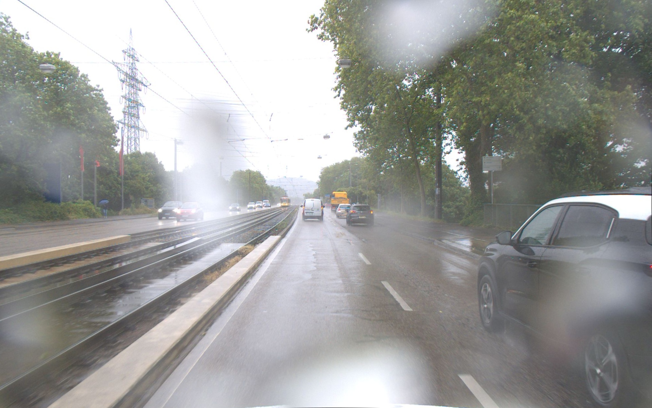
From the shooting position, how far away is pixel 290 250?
56.9ft

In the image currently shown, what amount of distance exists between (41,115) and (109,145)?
18.8ft

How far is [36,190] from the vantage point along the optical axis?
4204cm

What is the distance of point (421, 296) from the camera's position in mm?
9211

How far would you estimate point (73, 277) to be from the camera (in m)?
12.3

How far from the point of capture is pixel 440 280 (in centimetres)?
1108

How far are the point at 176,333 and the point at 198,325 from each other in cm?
56

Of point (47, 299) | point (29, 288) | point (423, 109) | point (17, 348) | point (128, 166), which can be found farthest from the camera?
point (128, 166)

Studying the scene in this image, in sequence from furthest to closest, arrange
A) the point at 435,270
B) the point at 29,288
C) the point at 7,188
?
the point at 7,188, the point at 435,270, the point at 29,288

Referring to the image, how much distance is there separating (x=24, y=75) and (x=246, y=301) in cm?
4692

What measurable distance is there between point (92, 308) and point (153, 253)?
9.20 metres

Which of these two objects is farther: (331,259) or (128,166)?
(128,166)

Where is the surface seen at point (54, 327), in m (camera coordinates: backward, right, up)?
(-7.79, -3.94, -1.71)

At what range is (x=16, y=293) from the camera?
10.0 m

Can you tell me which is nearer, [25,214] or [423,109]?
[25,214]

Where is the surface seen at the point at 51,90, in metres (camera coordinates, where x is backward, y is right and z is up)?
(-45.13, -23.05, 8.64)

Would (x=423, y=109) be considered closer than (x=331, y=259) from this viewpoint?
No

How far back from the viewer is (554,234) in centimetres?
542

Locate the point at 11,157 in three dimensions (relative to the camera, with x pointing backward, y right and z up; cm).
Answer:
(-3987, -2324, 301)

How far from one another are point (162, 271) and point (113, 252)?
6328mm

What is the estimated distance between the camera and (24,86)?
46.8 m

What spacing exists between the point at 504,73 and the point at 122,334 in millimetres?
20847

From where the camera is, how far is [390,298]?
8.92 meters
